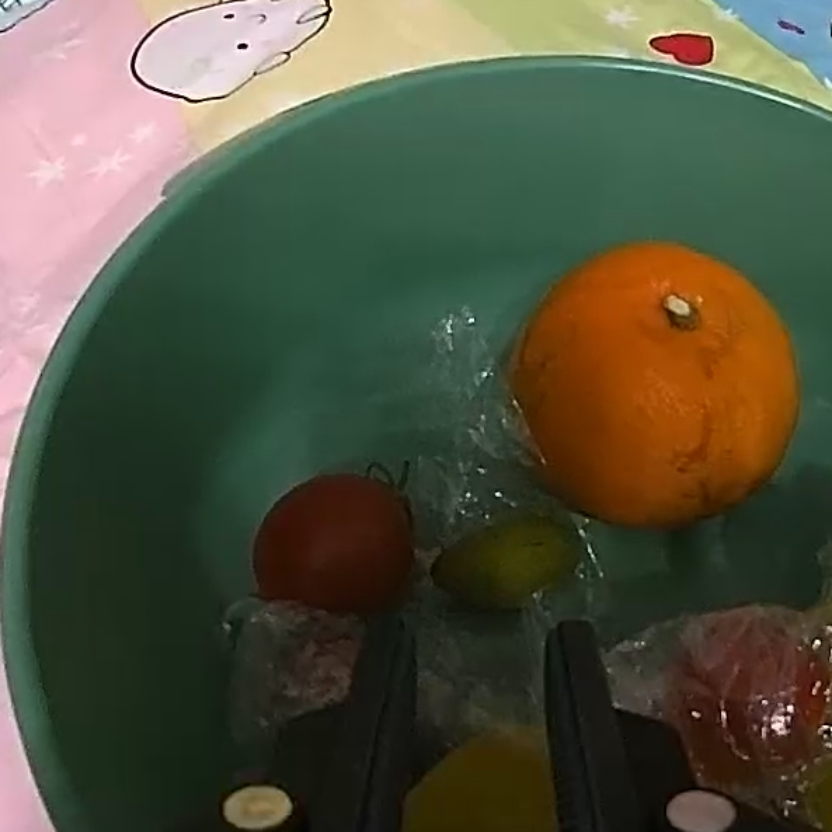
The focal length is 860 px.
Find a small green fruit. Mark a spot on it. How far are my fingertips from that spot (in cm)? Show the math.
Where the fingertips would meet: at (488, 655), depth ≈ 13.1 cm
Small green fruit: at (505, 563), depth ≈ 17.3 cm
Forward = object depth - fingertip depth = 17.3 - 13.1 = 4.2 cm
Right of the fingertips ≈ 0.3 cm
Down from the fingertips ≈ -0.8 cm
Total distance = sqrt(forward^2 + right^2 + down^2) = sqrt(4.2^2 + 0.3^2 + (-0.8)^2) = 4.3 cm
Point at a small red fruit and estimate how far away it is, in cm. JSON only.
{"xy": [334, 540], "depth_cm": 16.9}
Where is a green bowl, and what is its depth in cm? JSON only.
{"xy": [152, 298], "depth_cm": 14.2}
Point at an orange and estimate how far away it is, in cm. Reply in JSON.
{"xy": [657, 404], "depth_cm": 16.8}
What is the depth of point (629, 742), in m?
0.094
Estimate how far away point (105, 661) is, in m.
0.118
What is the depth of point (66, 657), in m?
0.107
